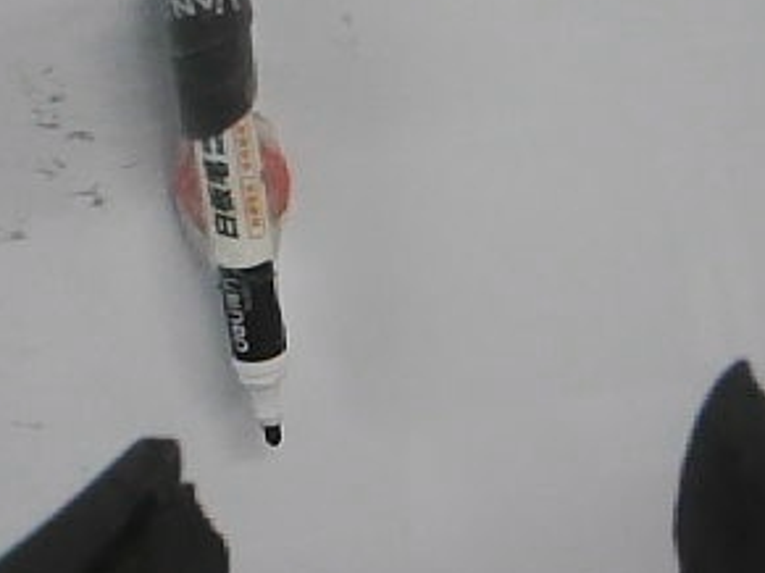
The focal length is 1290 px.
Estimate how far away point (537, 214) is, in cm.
36.0
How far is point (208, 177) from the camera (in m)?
0.314
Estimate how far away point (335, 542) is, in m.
0.394
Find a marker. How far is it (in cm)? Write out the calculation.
Location: (232, 169)
Edges: (174, 195), (287, 185)
Span in pixels = √((287 - 174)² + (195 - 185)²) = 113 px
Physical span ≈ 2.9 cm
Distance from the camera = focal length · physical span / span in pixels = 1290 · 2.9 / 113 = 33.1 cm
